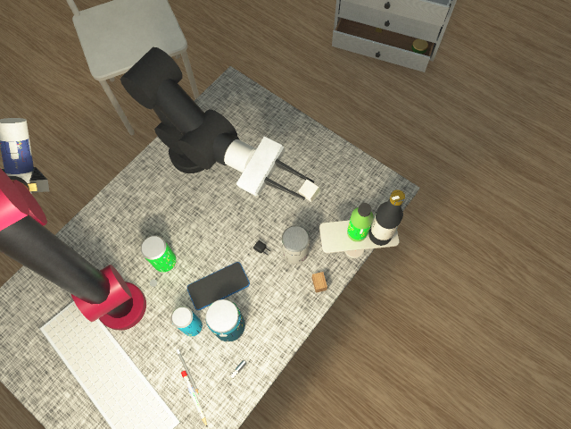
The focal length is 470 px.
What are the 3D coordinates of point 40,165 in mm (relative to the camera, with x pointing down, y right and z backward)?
(-247, -1246, -2410)

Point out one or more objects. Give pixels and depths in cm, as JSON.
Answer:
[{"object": "phone", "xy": [218, 285], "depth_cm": 129.1}, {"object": "bottle", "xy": [359, 222], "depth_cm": 111.5}, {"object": "cube", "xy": [309, 190], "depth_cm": 111.0}, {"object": "block", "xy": [319, 281], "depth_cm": 126.1}]

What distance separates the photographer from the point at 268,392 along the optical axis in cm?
196.2

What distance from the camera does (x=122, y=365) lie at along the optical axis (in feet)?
3.954

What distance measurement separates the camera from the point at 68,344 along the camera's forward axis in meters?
1.228

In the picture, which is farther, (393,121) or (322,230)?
(393,121)

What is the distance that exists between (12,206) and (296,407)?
155.4cm

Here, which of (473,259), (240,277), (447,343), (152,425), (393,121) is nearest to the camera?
(152,425)

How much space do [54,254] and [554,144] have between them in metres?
2.397

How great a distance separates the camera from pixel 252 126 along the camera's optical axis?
1.502 m

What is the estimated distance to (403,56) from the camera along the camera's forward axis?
2530 millimetres

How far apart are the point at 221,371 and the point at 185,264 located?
0.309 m

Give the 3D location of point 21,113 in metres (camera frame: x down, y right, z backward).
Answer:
(-0.538, -1.413, -2.539)

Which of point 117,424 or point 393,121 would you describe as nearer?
point 117,424

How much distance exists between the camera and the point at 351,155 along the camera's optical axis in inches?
57.19

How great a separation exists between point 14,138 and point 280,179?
0.699 meters

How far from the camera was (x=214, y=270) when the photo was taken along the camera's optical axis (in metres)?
1.317

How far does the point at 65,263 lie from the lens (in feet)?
2.937
